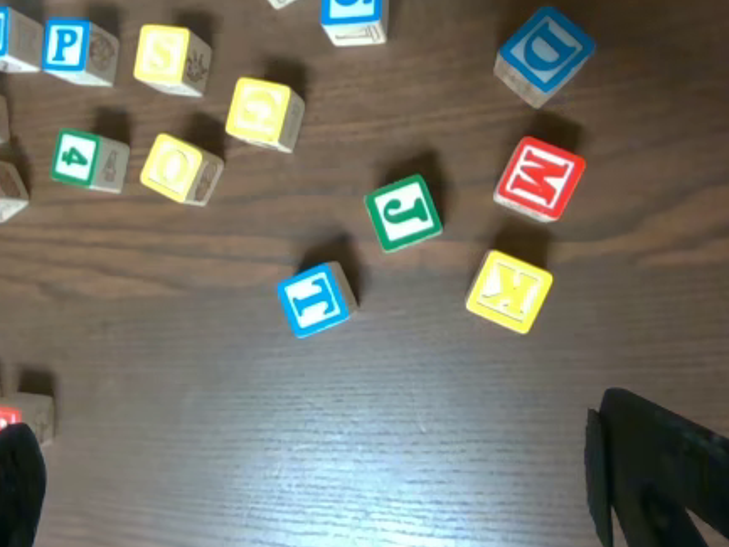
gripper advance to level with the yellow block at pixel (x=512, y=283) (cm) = 15
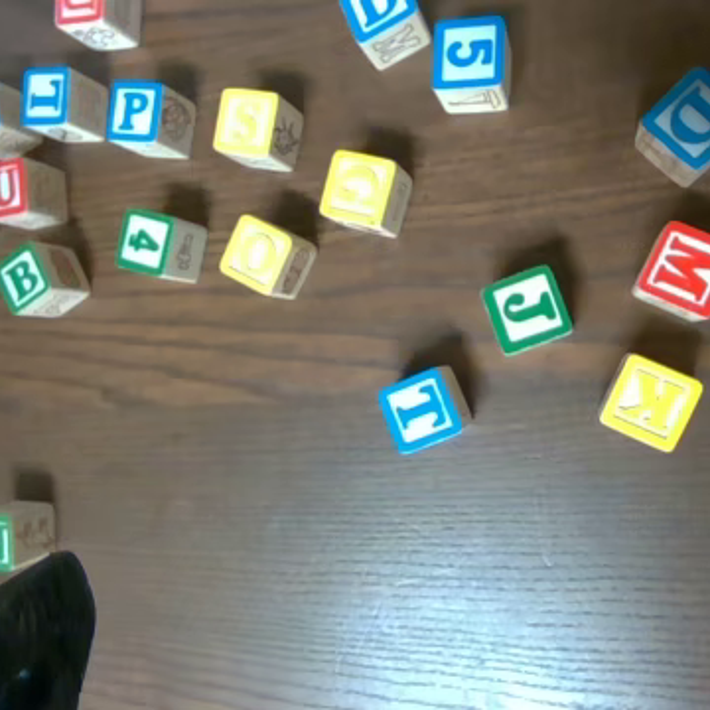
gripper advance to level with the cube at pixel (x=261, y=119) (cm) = 24
